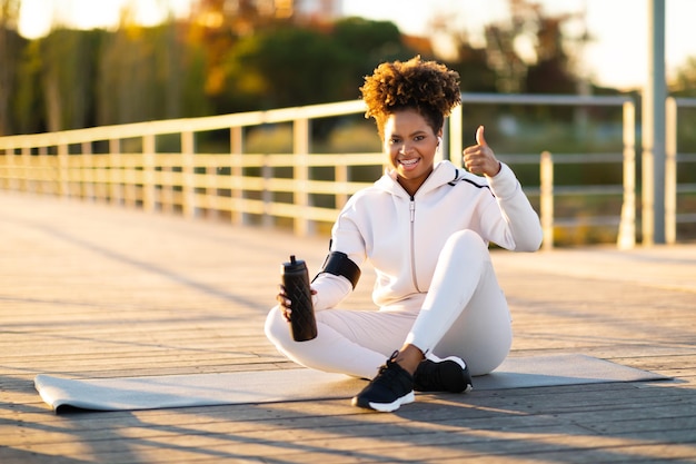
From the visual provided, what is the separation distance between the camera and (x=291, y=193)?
15344 mm

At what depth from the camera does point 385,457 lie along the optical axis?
2.07 meters

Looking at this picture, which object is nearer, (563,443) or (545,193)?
(563,443)

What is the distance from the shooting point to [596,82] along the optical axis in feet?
126

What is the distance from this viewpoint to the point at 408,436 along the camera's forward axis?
2.22 m

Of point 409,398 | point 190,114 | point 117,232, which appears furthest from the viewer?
point 190,114

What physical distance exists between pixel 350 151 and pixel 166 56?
9843mm

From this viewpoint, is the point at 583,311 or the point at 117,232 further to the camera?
the point at 117,232

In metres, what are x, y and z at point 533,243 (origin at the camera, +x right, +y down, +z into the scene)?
(0.39, 0.02, 2.62)

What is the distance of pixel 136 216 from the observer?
10.8 m

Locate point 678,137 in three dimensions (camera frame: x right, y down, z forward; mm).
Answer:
(4299, -1228, 16203)

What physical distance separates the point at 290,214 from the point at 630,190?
2269mm

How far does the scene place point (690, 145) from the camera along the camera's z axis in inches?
630

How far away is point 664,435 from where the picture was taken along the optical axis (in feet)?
7.22

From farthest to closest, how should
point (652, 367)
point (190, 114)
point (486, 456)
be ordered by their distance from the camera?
point (190, 114), point (652, 367), point (486, 456)

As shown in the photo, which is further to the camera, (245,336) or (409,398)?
(245,336)

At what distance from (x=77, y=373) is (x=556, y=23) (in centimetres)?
3726

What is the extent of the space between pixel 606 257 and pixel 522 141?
55.0 ft

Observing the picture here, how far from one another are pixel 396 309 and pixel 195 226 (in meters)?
6.58

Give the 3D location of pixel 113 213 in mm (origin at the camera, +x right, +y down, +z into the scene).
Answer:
(-2121, -171, 11297)

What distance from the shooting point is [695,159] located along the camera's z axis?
739 cm

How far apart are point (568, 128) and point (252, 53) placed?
1740 centimetres

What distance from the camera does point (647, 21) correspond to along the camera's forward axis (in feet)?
23.0
